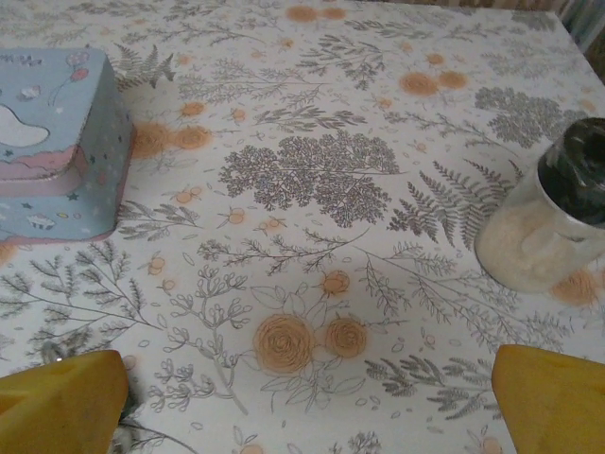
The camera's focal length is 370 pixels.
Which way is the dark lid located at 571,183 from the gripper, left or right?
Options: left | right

right

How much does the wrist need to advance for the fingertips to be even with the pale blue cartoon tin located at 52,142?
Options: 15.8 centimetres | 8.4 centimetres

15.8 centimetres

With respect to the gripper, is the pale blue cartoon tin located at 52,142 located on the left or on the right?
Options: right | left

left

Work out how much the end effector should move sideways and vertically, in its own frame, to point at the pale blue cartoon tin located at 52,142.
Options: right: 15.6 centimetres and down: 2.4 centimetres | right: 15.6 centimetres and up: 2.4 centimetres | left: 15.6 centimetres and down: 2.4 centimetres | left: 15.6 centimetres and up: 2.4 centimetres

left: 15.6 centimetres and up: 2.4 centimetres

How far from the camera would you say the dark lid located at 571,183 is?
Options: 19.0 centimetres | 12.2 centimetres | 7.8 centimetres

19.0 centimetres

